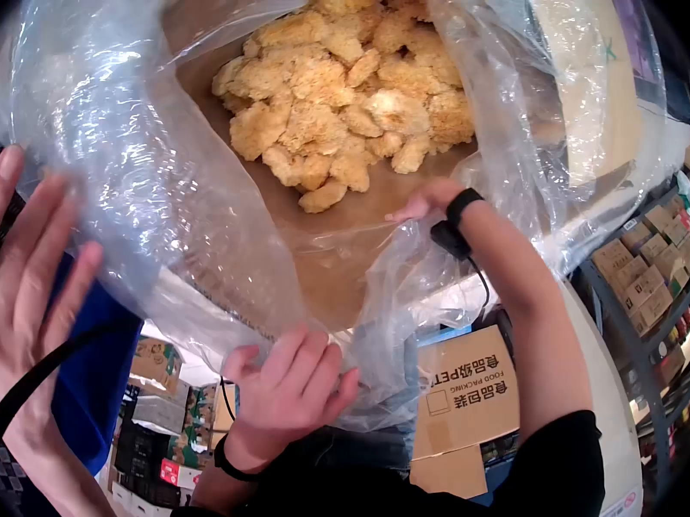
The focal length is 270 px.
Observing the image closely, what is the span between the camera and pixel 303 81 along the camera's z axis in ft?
1.48

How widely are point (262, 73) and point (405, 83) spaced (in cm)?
29.3

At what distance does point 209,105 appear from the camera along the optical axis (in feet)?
1.72

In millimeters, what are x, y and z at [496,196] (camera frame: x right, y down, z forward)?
(226, -92, 338)

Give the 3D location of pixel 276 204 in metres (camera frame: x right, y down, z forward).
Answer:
(-0.180, -0.143, 0.677)

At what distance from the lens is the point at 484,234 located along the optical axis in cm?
28.8

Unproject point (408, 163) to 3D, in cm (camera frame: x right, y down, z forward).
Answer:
(15.1, -22.2, 58.2)

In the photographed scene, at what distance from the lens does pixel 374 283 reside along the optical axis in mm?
393

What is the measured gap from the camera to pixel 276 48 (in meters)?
0.39

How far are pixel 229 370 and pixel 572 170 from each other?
1.529 feet

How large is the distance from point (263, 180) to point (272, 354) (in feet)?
1.92

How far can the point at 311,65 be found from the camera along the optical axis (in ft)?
1.40

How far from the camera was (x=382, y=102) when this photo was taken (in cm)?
48.9

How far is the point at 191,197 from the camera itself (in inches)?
4.75

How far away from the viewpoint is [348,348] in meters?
0.36
